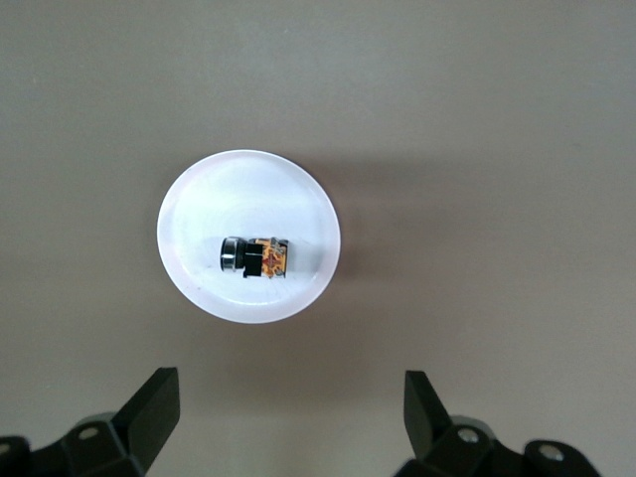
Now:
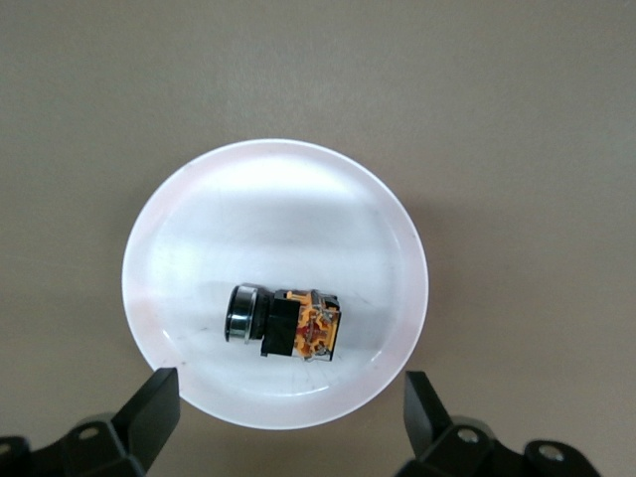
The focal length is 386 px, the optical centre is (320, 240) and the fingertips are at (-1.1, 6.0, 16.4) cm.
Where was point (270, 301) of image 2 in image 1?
[245, 245]
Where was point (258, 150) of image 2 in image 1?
[230, 156]
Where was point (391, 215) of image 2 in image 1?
[314, 189]
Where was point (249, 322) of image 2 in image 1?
[234, 258]
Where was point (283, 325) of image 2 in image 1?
[254, 259]
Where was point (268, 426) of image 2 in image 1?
[252, 321]
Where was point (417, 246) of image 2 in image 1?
[331, 208]
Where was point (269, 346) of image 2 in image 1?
[247, 271]
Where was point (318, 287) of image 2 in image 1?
[276, 235]
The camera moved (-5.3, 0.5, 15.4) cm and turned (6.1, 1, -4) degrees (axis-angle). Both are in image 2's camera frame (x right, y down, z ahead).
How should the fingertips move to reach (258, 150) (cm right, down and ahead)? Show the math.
In image 1: (230, 156)
Lens distortion: small
Without the rotation = (230, 156) rotated by (-6.1, -1, 4) degrees = (229, 192)
Disparity in y = 192 - 150 = 42 px
Pixels from centre = 192 - 240 = -48 px
Depth = (focal length * move down - pixels from centre * move ahead) / disparity = (386 * 0.5 - (-48) * 15.4) / 42 = (193 - (-739.2)) / 42 = 932.2 / 42 = 22.2 cm
Right of the camera = (x - centre x) * depth / focal length = (258 - 320) * 22.2 / 386 = -3.6 cm
Down from the camera = (y - centre y) * depth / focal length = (150 - 240) * 22.2 / 386 = -5.2 cm
From the fingertips = (right, down, depth) - fingertips = (-3.6, -5.2, 22.2) - (-1.1, 6.0, 16.4) = (-2.5, -11.2, 5.8) cm
If I closed now, would that point be between the fingertips? no
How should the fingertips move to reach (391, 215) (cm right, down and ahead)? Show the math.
In image 1: (314, 189)
Lens distortion: small
Without the rotation = (314, 189) rotated by (-6.1, -1, 4) degrees = (309, 230)
Disparity in x = 309 - 391 = -82 px
Pixels from centre = 309 - 320 = -11 px
Depth = (focal length * move right - pixels from centre * move ahead) / disparity = (386 * (-5.3) - (-11) * 15.4) / (-82) = (-2045.8 - (-169.4)) / (-82) = -1876.4 / (-82) = 22.9 cm
Right of the camera = (x - centre x) * depth / focal length = (391 - 320) * 22.9 / 386 = 4.2 cm
Down from the camera = (y - centre y) * depth / focal length = (215 - 240) * 22.9 / 386 = -1.5 cm
From the fingertips = (right, down, depth) - fingertips = (4.2, -1.5, 22.9) - (-1.1, 6.0, 16.4) = (5.3, -7.5, 6.5) cm
If I closed now, would that point be between the fingertips? no
